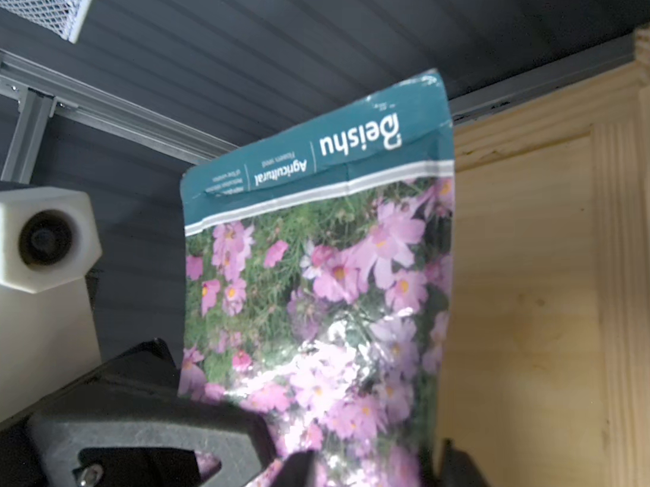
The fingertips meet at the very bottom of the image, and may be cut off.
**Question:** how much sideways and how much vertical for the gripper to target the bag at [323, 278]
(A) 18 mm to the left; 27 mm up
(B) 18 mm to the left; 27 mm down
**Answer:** A

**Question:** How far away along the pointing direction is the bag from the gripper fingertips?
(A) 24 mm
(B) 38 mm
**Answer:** B

